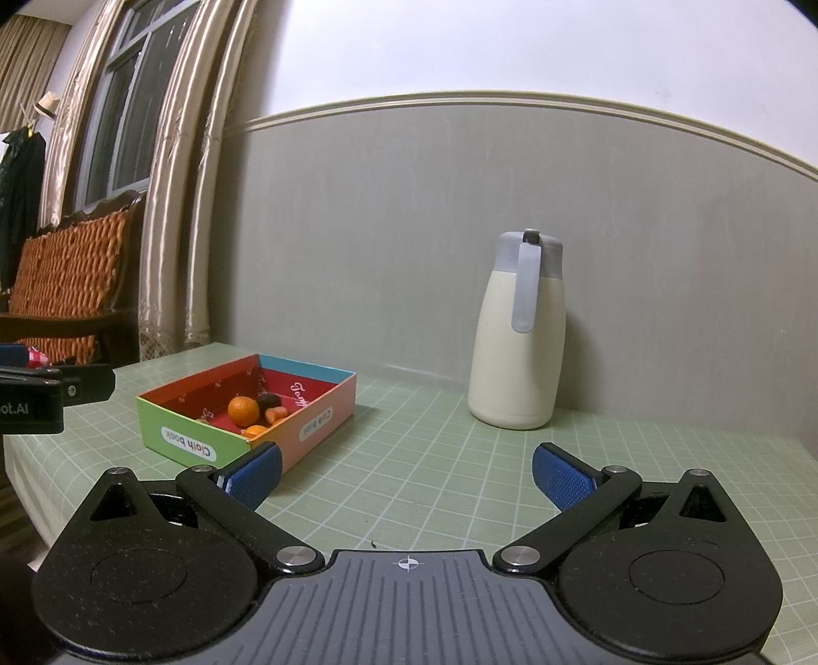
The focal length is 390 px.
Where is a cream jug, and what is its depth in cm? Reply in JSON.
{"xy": [517, 333], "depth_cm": 48.0}
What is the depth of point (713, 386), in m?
0.52
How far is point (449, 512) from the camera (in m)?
0.32
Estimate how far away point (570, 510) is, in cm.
7.1
